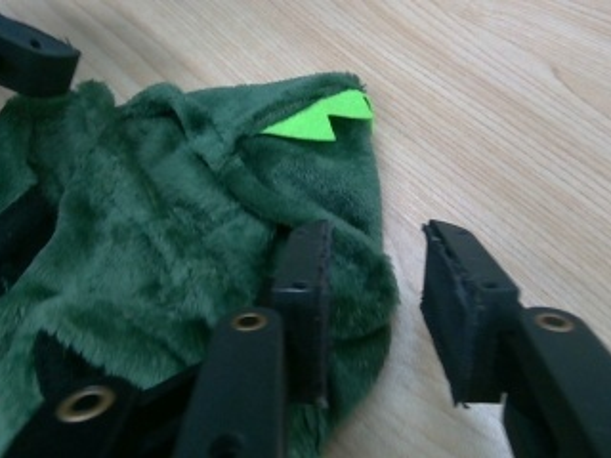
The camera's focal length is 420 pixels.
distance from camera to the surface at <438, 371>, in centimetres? 12.3cm
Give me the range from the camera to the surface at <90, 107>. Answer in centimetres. 16.8cm
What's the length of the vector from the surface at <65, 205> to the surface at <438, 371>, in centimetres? 12.7cm
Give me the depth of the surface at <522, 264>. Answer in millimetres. 131mm
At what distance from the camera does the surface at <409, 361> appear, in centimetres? 12.3cm
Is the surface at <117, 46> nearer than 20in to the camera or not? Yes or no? yes
